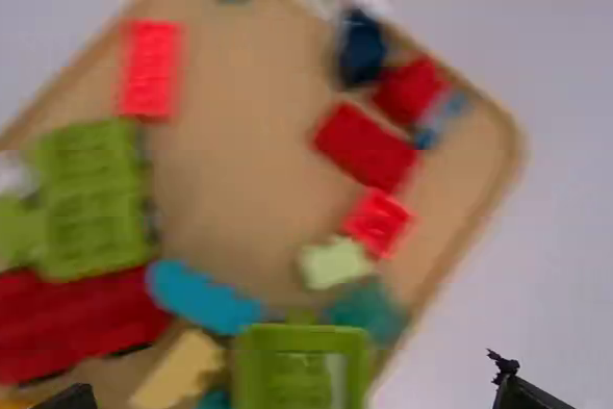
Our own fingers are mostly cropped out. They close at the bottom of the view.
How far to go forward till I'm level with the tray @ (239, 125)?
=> Roughly 204 millimetres.
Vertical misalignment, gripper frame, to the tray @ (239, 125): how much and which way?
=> Up 31 millimetres.
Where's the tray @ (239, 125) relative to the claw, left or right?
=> Left.
